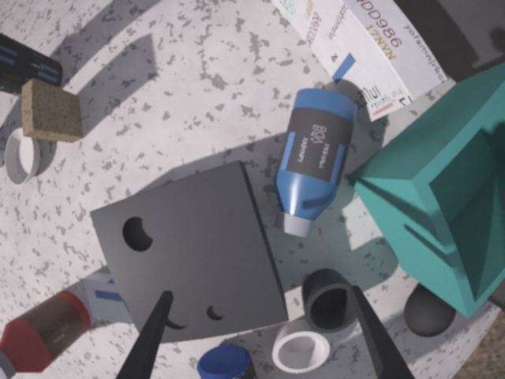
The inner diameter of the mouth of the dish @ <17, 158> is 65mm.
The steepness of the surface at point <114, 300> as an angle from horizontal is 0°.
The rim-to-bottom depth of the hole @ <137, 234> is 10mm.
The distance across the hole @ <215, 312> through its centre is 14mm.
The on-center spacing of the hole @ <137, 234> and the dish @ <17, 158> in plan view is 201mm.
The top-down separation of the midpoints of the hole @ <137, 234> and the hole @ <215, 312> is 83mm.
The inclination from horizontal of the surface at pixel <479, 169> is 0°.
